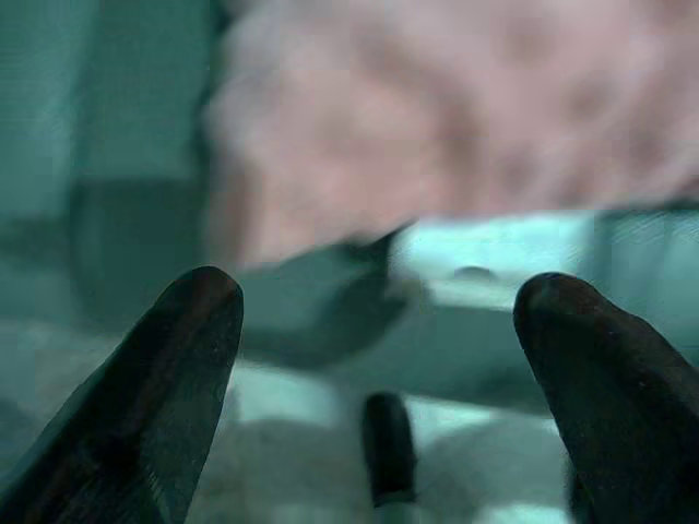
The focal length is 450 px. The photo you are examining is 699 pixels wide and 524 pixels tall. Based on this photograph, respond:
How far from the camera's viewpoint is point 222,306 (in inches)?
3.43

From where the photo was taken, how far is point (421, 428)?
59.2 centimetres

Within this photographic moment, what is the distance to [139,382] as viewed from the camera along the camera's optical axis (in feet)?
0.202

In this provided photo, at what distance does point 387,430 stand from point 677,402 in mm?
559

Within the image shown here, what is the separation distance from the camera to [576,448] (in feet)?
0.274

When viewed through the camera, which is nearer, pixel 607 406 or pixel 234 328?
pixel 607 406

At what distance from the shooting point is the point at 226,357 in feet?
0.309

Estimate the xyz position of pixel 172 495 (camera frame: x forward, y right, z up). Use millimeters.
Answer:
(70, -29, -37)

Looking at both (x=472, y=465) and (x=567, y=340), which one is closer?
(x=567, y=340)

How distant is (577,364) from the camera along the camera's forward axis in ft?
0.259

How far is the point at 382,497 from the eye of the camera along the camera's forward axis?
58.5cm

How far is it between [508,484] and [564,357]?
1.918 feet

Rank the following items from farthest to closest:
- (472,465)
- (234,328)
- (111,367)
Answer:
(472,465), (234,328), (111,367)

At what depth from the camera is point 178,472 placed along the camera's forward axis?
7.0cm

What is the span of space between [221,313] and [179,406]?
2.2 centimetres

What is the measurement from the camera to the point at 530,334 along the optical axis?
0.095 m

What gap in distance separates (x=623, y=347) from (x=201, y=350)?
0.070 m

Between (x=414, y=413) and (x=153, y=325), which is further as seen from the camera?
(x=414, y=413)

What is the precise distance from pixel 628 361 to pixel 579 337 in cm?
1.1

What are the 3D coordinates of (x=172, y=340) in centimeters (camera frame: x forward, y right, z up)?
(7.0, -2.9, -1.2)

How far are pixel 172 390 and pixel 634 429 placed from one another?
0.069 metres

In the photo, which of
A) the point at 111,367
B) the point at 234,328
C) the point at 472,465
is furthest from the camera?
the point at 472,465

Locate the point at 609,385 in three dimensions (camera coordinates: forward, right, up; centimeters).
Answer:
(7.0, 4.1, -2.0)
